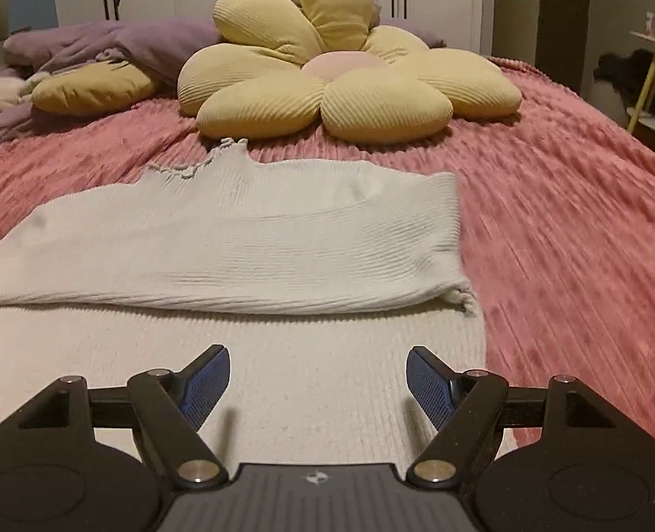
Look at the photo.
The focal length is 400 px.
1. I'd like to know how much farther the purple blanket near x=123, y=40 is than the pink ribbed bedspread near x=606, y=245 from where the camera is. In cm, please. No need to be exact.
42 centimetres
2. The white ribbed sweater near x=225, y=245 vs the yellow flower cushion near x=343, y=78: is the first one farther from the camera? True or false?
false
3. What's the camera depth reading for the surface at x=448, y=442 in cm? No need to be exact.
7 centimetres
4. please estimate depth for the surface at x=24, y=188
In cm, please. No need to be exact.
41 centimetres
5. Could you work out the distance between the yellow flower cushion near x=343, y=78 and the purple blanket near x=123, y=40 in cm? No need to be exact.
56 centimetres
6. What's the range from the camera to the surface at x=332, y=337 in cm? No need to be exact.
21 centimetres
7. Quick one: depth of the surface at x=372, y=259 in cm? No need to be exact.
25 centimetres
